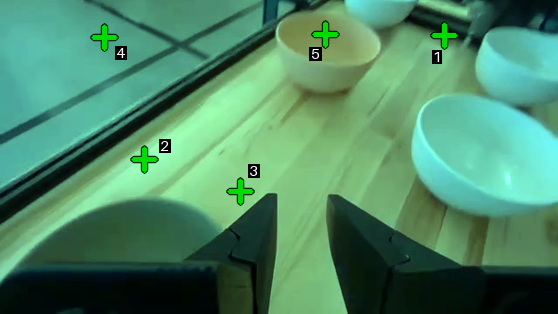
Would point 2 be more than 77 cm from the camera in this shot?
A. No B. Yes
A

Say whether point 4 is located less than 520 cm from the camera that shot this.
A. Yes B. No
A

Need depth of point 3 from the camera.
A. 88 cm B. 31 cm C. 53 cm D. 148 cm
B

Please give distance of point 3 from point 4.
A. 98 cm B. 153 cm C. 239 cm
C

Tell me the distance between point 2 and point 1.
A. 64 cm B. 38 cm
A

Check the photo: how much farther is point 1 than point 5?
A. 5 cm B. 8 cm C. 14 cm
C

